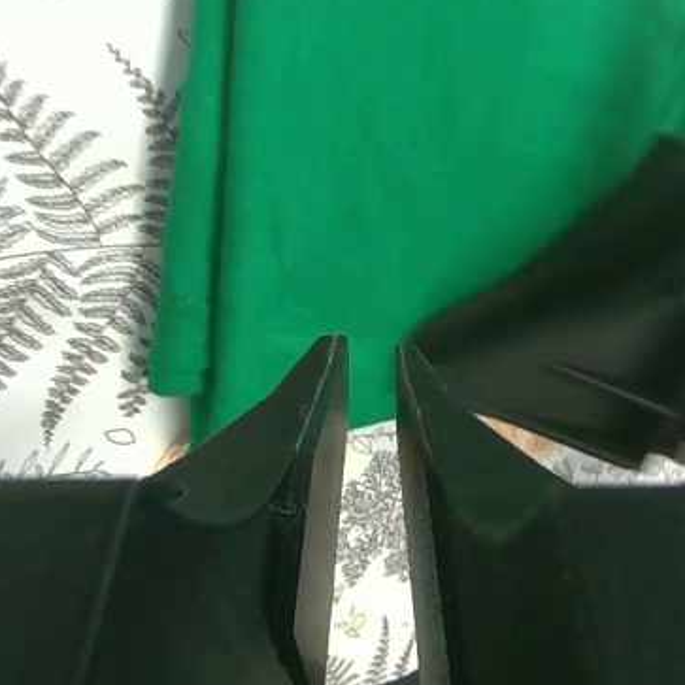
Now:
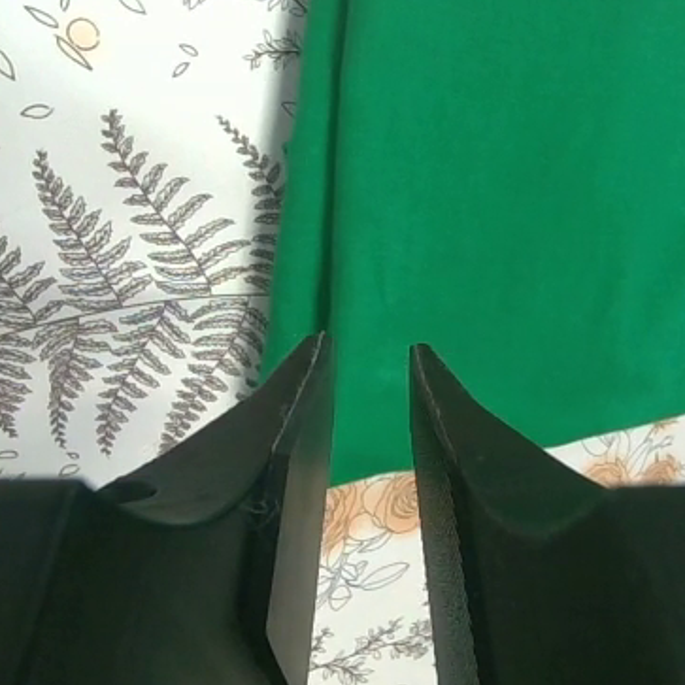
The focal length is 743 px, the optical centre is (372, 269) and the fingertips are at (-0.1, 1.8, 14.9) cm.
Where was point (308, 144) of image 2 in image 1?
[202, 92]
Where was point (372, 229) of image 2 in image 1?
[268, 186]
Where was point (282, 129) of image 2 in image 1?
[178, 61]
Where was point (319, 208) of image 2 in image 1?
[213, 164]
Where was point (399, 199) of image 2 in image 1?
[296, 154]
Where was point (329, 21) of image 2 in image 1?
out of view
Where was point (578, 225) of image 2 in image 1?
[483, 178]
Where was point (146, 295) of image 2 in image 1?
[25, 245]
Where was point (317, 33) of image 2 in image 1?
out of view
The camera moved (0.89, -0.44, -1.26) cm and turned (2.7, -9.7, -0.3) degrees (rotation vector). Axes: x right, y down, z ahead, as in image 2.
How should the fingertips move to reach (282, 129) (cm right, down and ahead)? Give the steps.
In image 1: (178, 61)
Lens distortion: small
With the camera's turn undone = (178, 61) rotated by (-2.7, 9.7, 0.3) degrees = (310, 103)
Parallax in x = 310 - 282 = 28 px
Pixels from centre = 310 - 372 = -62 px
Depth = (focal length * move right - pixels from centre * move ahead) / parallax = (743 * 0.89 - (-62) * (-1.26)) / 28 = (661.27 - 78.12) / 28 = 583.15 / 28 = 20.8 cm
Right of the camera = (x - centre x) * depth / focal length = (282 - 372) * 20.8 / 743 = -2.5 cm
Down from the camera = (y - centre y) * depth / focal length = (129 - 269) * 20.8 / 743 = -3.9 cm
Offset = (right, down, depth) - fingertips = (-2.5, -3.9, 20.8) - (-0.1, 1.8, 14.9) = (-2.4, -5.7, 5.9) cm
Is that point where the fingertips would close? no
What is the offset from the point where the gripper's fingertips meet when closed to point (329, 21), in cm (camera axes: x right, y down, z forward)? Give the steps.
In image 1: out of view, so can't triangulate
Depth by eye ~ 19.9 cm
Right of the camera = (x - centre x) * depth / focal length = (329 - 372) * 19.9 / 743 = -1.2 cm
Down from the camera = (y - centre y) * depth / focal length = (21 - 269) * 19.9 / 743 = -6.6 cm
Offset = (right, down, depth) - fingertips = (-1.2, -6.6, 19.9) - (-0.1, 1.8, 14.9) = (-1.1, -8.4, 5.0) cm
Is that point where the fingertips would close? no
